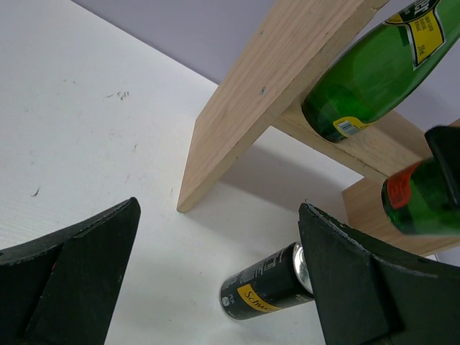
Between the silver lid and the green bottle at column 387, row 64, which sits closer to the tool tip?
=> The silver lid
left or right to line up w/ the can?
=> Right
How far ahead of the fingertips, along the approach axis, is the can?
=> Approximately 12 mm
